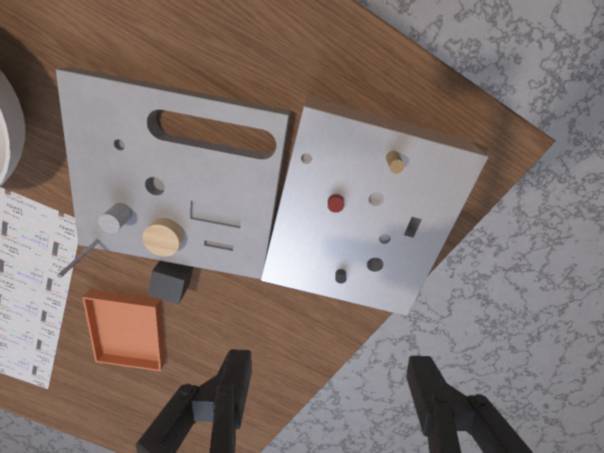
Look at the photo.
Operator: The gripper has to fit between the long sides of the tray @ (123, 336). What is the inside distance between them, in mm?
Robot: 78
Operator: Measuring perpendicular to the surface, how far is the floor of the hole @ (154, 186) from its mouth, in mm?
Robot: 13
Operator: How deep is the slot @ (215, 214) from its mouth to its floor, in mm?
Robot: 4
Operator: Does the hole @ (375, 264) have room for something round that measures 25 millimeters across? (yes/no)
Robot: No.
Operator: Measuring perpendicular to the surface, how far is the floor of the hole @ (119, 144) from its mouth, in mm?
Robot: 7
